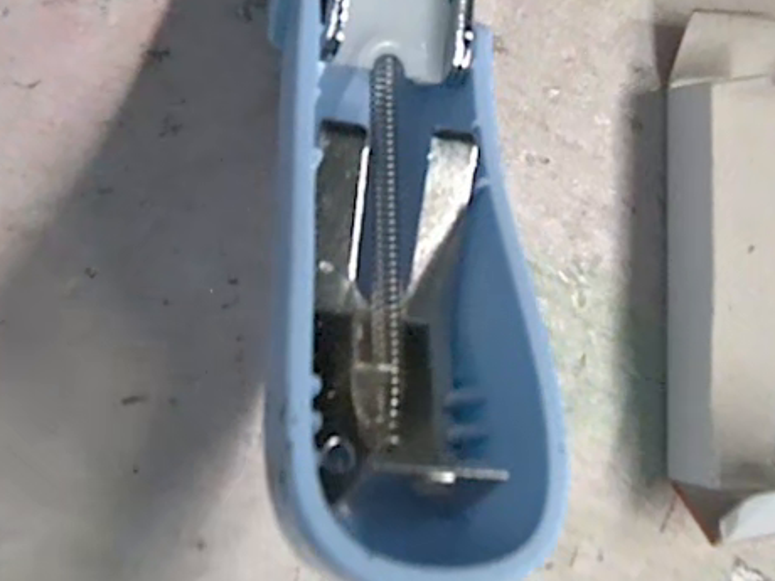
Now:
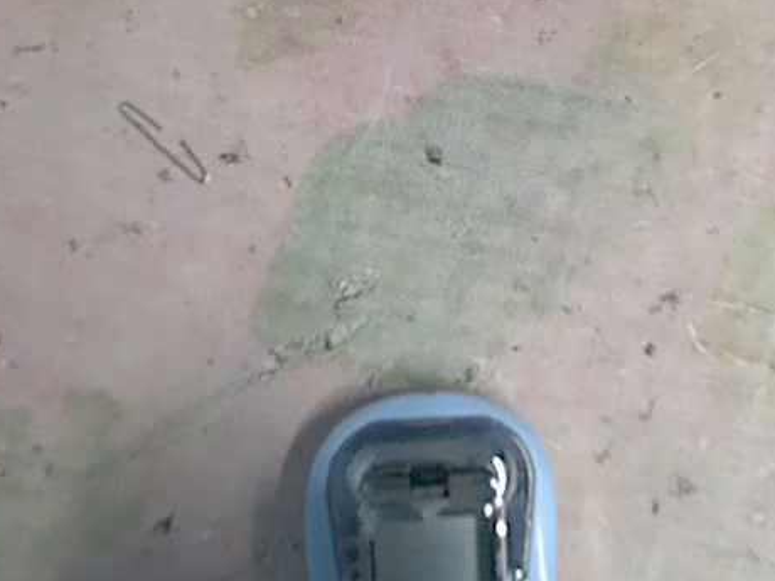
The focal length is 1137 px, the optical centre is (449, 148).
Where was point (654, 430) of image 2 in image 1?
out of view
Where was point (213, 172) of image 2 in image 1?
out of view
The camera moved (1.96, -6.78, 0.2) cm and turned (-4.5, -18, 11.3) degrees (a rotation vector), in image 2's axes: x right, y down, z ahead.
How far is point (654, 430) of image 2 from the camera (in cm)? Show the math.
Match in image 1: out of view, so can't triangulate
Depth by eye ~ 13.7 cm
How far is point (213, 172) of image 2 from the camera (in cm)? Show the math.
Match in image 1: out of view, so can't triangulate
Depth by eye ~ 13.2 cm
